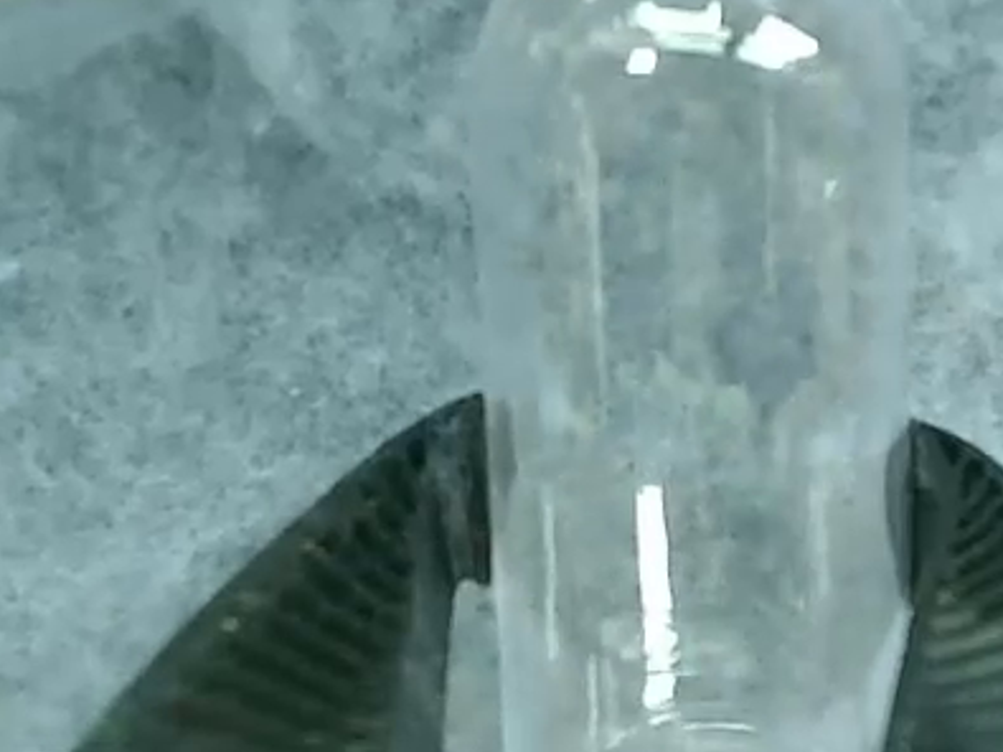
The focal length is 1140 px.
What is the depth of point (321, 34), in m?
0.12
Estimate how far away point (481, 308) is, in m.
0.13
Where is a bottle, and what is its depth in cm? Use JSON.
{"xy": [689, 110], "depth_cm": 11.7}
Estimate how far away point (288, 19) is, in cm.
12.5
